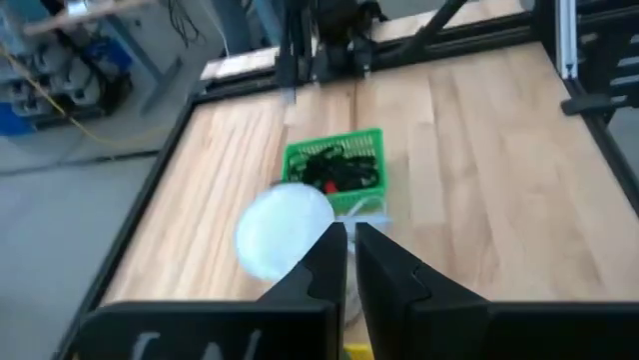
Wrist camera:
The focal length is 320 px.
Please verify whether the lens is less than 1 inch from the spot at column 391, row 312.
No
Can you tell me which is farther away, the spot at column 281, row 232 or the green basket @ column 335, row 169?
The green basket @ column 335, row 169
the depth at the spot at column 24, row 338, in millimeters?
About 1610 millimeters
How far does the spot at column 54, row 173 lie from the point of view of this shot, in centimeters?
About 246.3 centimeters
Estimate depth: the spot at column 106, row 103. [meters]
About 2.781 meters
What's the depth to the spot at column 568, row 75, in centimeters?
About 50.8 centimeters
